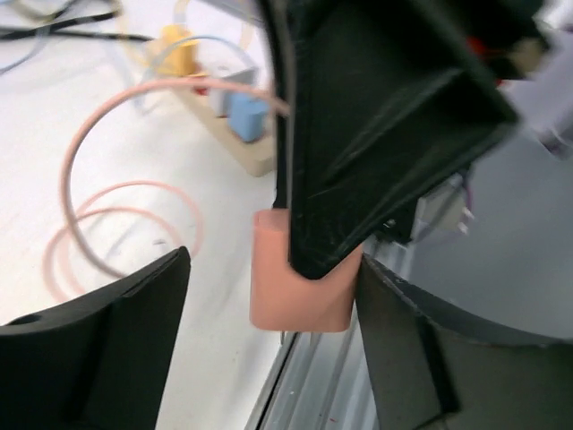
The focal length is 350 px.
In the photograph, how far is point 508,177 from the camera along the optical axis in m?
0.544

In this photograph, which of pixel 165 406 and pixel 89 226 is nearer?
pixel 165 406

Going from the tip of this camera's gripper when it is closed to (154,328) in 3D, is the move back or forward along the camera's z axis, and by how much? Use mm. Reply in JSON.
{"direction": "back", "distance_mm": 39}

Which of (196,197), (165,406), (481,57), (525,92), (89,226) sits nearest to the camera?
(481,57)

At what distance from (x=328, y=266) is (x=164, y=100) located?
0.422 meters

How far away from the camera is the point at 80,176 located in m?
0.374

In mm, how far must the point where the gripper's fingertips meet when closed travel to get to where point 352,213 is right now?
50

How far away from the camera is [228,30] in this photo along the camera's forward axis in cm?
58.5

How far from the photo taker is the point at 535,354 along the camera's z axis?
0.044 m

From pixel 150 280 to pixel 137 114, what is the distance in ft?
1.287

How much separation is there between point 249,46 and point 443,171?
0.553m

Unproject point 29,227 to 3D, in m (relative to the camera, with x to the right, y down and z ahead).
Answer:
(-0.245, 0.009, 0.332)

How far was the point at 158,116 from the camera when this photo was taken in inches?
17.52

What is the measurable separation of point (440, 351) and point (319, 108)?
0.222 feet

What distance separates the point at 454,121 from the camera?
103mm

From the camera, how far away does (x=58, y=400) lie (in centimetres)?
6.6

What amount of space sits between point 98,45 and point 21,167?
231 mm

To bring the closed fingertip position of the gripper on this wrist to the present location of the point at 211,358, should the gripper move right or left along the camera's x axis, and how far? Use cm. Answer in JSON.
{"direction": "left", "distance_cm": 5.9}

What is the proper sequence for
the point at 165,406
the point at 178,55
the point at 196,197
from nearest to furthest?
the point at 165,406
the point at 196,197
the point at 178,55

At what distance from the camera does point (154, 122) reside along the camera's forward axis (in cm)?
43.8

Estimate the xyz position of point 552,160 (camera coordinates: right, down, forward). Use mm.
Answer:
(464, -98, 600)

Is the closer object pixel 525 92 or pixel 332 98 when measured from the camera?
pixel 332 98

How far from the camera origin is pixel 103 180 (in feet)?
1.239

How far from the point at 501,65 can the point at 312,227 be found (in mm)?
70

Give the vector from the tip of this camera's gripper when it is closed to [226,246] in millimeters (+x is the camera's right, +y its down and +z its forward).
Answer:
(-56, 13, 221)

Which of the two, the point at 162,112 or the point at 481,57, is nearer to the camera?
the point at 481,57

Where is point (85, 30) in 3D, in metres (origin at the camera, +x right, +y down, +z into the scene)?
(-0.288, -0.269, 0.499)
